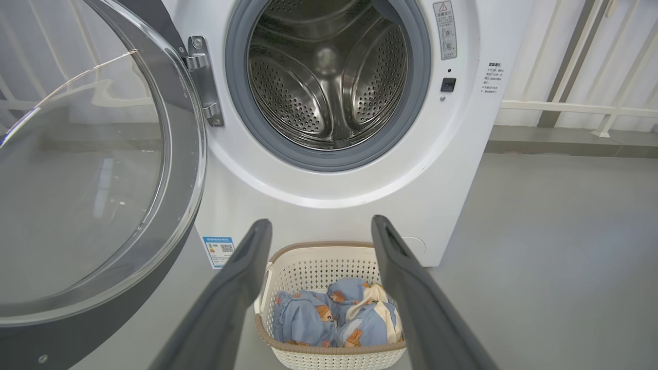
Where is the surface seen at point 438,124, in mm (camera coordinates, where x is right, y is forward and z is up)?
(190, 444, 99)

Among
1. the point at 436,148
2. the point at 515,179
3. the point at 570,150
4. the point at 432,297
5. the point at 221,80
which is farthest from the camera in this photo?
the point at 570,150

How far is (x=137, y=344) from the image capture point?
481 mm

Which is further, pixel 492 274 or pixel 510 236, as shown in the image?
pixel 510 236

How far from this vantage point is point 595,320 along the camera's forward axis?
53.0 centimetres

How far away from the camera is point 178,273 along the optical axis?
62.5 cm

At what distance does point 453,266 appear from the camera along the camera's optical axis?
0.66 m

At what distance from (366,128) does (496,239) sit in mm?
583

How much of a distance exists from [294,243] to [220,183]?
0.21 m

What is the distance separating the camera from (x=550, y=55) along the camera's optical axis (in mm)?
1190

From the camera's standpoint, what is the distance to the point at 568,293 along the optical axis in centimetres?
59.4

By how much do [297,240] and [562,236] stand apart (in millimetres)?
819

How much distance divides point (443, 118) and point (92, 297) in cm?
49.2

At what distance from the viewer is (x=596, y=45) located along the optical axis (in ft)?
3.83

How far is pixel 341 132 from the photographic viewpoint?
479 mm

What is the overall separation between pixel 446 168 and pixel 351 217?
0.682ft

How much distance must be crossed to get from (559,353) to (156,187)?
76.1 cm

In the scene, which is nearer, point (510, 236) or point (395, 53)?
point (395, 53)

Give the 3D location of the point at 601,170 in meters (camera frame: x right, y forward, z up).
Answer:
(1.275, 1.134, 0.051)

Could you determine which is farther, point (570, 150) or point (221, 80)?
point (570, 150)

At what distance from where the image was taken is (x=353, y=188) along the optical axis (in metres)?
0.51

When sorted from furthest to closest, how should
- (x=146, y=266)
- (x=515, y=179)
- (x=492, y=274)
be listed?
(x=515, y=179), (x=492, y=274), (x=146, y=266)

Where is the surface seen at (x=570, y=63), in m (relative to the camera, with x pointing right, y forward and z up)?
(1.188, 1.190, 0.582)
